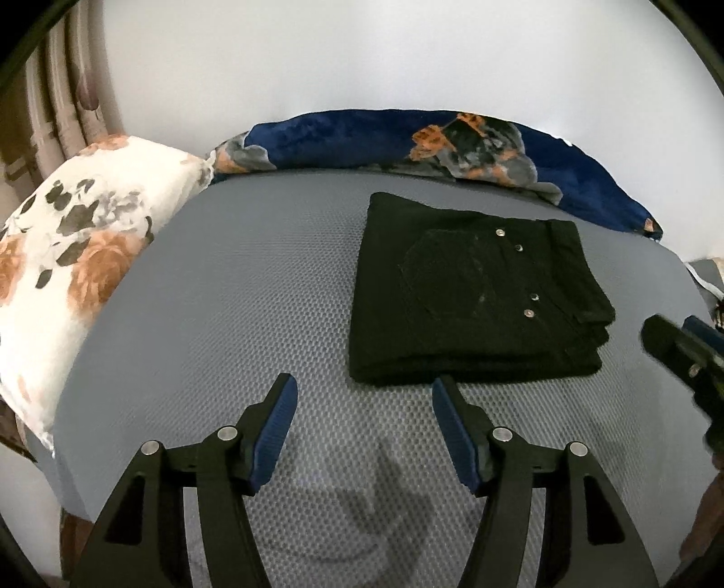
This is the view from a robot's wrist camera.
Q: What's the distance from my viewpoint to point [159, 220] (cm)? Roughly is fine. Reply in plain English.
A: Looking through the camera, point [159, 220] is about 39 centimetres away.
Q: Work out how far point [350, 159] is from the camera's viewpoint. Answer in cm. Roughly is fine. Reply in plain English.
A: From the lens, point [350, 159] is about 43 centimetres away.
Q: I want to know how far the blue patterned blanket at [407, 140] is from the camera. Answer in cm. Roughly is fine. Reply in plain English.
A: The camera sees the blue patterned blanket at [407, 140] at a depth of 39 centimetres.
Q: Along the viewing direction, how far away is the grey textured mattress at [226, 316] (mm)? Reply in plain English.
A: From the viewpoint of this photo, the grey textured mattress at [226, 316] is 279 millimetres away.
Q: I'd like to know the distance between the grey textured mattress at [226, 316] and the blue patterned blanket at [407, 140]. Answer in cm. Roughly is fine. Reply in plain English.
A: A straight line from the grey textured mattress at [226, 316] to the blue patterned blanket at [407, 140] would be 37 centimetres long.
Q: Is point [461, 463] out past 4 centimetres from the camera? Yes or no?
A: yes
